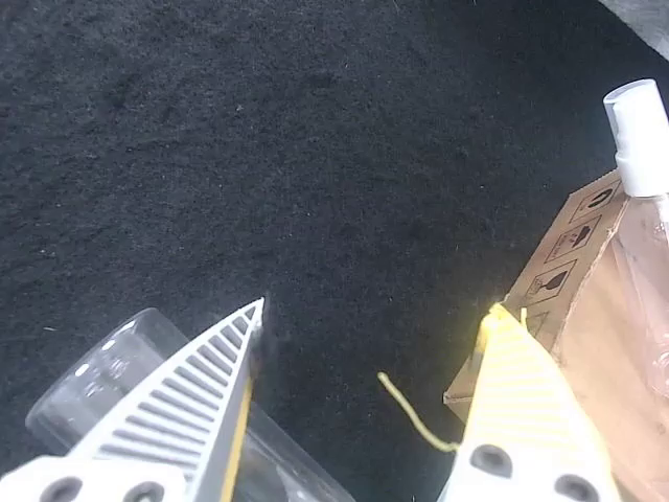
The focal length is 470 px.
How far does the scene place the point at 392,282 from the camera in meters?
0.197

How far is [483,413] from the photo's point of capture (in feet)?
0.285

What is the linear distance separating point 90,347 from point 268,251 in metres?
0.068

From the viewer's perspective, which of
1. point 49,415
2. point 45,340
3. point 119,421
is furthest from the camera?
point 45,340

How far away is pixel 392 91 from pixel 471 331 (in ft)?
0.405

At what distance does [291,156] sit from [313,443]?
11.4 cm

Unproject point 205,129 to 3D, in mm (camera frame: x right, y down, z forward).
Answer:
(-48, -47, 194)

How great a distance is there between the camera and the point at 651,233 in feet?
0.654

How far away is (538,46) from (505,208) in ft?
0.438

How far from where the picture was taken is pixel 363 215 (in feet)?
0.672

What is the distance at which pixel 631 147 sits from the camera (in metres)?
0.181

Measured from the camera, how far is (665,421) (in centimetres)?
21.5

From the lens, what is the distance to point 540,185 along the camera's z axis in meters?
0.252

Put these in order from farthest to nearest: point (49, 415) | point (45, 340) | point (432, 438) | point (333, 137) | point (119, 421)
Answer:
point (333, 137) > point (432, 438) > point (45, 340) > point (49, 415) > point (119, 421)

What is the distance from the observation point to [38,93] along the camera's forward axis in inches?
6.90

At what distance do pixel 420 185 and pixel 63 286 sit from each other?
0.152 m

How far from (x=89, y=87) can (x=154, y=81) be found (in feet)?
0.080

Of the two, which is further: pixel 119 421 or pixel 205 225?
pixel 205 225

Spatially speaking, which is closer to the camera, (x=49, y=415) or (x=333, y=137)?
(x=49, y=415)

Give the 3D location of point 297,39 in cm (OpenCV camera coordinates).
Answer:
(-1.2, -9.9, 23.1)

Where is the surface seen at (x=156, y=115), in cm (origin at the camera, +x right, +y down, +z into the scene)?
(-6.6, -5.1, 18.9)

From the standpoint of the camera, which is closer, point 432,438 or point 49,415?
point 49,415

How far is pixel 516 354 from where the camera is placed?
10.3cm
